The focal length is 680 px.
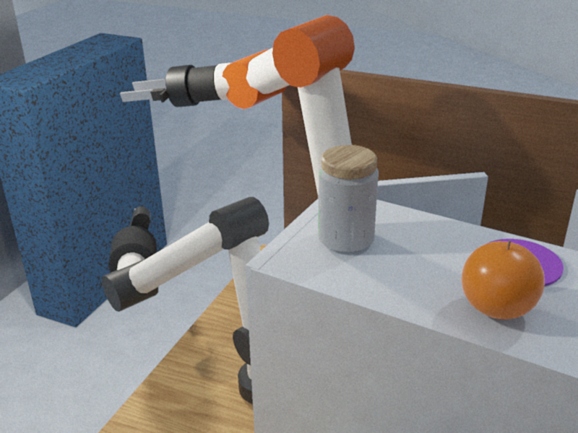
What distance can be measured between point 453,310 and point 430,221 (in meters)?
0.183

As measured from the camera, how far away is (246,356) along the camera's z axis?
0.985m

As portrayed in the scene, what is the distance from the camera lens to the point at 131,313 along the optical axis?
230.9 centimetres

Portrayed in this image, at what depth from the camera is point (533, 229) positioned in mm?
1284

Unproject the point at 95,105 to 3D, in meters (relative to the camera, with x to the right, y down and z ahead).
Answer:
(-0.602, -0.345, 2.107)

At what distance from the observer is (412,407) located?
0.760 meters

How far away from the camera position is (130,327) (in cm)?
224.7

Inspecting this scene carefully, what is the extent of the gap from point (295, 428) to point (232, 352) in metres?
0.262

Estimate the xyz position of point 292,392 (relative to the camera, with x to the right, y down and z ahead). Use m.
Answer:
(0.005, 0.222, 0.855)

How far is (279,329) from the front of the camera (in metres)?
0.815

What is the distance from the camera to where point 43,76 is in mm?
1922

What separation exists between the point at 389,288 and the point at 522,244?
190 millimetres

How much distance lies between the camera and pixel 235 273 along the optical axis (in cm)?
94.1

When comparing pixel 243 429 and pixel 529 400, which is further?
pixel 243 429

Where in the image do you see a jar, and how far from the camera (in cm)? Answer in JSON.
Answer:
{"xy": [347, 198], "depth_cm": 77.4}

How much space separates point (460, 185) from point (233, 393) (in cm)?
46.6

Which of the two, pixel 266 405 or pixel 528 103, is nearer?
pixel 266 405
